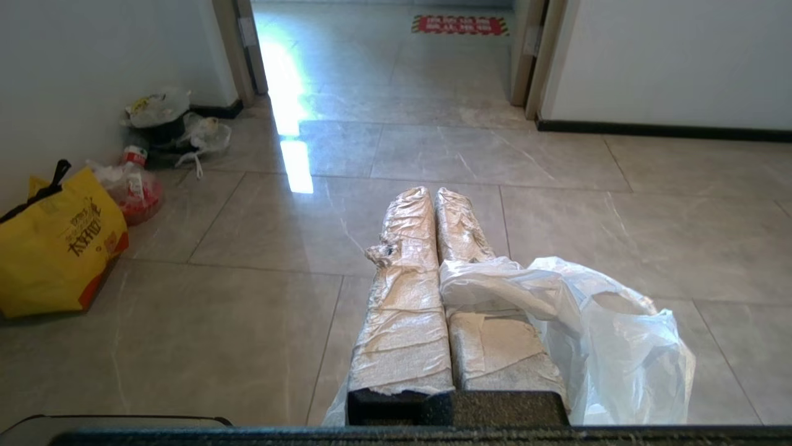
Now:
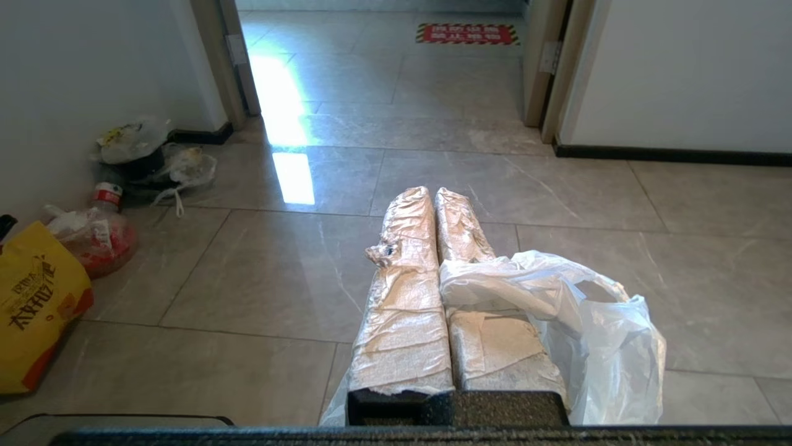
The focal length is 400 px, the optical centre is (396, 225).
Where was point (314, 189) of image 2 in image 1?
[319, 156]
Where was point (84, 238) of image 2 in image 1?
[120, 189]
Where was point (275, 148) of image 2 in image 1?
[280, 123]
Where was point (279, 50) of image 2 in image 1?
[282, 37]
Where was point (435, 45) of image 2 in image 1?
[429, 35]
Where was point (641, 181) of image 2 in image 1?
[612, 151]
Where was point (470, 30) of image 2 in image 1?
[463, 22]
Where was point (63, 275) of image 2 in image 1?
[107, 216]
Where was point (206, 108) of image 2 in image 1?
[220, 85]
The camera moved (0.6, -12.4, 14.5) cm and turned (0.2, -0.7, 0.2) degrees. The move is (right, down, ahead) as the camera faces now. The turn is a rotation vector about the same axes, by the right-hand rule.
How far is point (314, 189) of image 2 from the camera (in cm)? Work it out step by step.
Same point in image 1: (319, 156)
Lens distortion: small
With the camera's turn undone = (319, 156) rotated by (-0.2, 0.7, -0.2) degrees = (324, 158)
Parallax in y = 158 − 189 = -31 px
Pixels from centre = 158 − 225 = -67 px
Depth = (focal length × move down − pixels from centre × move ahead) / parallax = (400 × (-12.4) − (-67) × 14.5) / (-31) = (-4960 − (-971.5)) / (-31) = -3988.5 / (-31) = 128.7 cm
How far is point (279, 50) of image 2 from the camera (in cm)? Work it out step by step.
Same point in image 1: (282, 37)
Lens distortion: small
With the camera's turn undone = (282, 37) rotated by (-0.2, 0.7, -0.2) degrees = (287, 40)
Parallax in y = 40 − 50 = -10 px
Pixels from centre = 40 − 225 = -185 px
Depth = (focal length × move down − pixels from centre × move ahead) / parallax = (400 × (-12.4) − (-185) × 14.5) / (-10) = (-4960 − (-2682.5)) / (-10) = -2277.5 / (-10) = 227.8 cm
